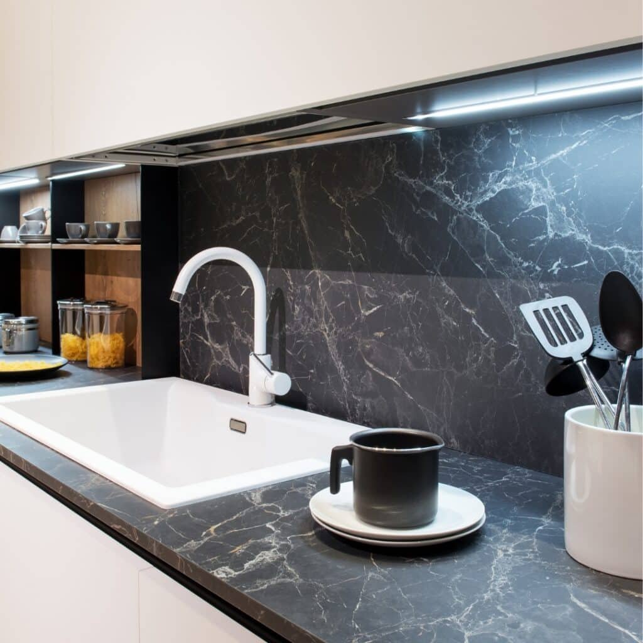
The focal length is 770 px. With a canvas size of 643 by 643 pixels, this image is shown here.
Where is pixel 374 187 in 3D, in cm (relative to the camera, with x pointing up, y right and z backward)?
(29, 11, -163)

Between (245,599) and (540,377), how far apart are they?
696 mm

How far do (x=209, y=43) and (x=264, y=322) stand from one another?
706mm

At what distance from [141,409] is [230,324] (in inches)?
13.5

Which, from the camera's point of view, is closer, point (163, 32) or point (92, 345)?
point (163, 32)

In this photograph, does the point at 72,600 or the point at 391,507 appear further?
the point at 72,600

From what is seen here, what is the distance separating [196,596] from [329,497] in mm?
243

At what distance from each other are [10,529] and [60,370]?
3.02ft

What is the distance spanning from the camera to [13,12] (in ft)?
7.26

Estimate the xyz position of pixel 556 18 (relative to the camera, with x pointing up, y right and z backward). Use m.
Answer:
(0.33, 0.25, -0.83)

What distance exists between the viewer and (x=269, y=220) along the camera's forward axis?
1952 mm

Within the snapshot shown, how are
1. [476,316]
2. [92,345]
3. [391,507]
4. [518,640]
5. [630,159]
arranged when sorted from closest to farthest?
[518,640] → [391,507] → [630,159] → [476,316] → [92,345]

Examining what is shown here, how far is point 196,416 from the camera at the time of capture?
2.06 metres

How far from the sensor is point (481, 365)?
144 centimetres

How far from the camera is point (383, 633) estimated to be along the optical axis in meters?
0.80

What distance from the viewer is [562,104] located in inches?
47.3

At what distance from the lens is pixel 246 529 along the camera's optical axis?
43.0 inches

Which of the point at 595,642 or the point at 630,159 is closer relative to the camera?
the point at 595,642

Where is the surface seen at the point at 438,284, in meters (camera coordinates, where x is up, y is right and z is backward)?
(0.07, 0.23, -1.51)

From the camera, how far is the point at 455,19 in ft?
3.08

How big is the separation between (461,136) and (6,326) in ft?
6.31

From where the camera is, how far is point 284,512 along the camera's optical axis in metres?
1.16

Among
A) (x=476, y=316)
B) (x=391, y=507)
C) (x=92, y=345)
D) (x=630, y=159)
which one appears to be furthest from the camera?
(x=92, y=345)
